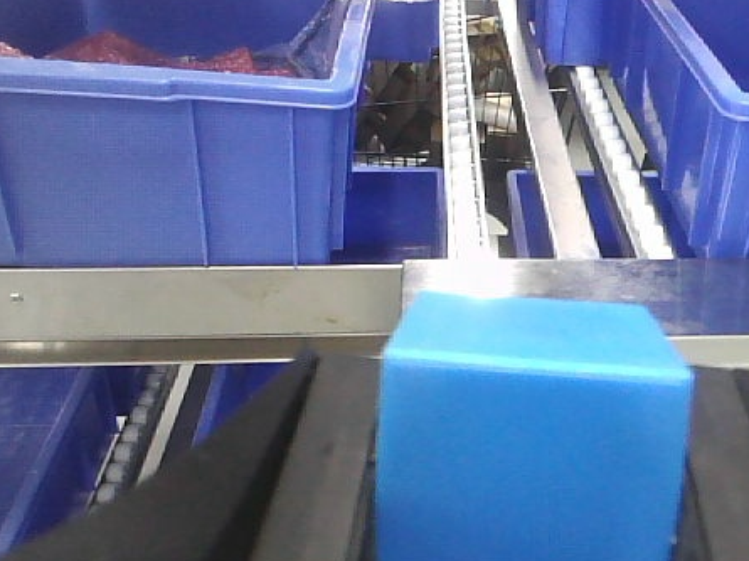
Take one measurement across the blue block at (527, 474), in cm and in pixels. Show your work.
Physical size ≈ 3.4 cm
Endpoints: (378, 465), (681, 484)
Apparent size = √((681 - 378)² + (484 - 465)²) = 304 px
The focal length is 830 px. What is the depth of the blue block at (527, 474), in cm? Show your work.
Depth = focal length × physical size / apparent size = 830 × 3.4 / 304 = 9.3 cm
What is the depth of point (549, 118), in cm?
88.1
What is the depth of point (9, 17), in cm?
75.4
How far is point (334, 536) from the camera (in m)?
0.09
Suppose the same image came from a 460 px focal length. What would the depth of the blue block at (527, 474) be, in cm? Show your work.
Depth = focal length × physical size / apparent size = 460 × 3.4 / 304 = 5.1 cm
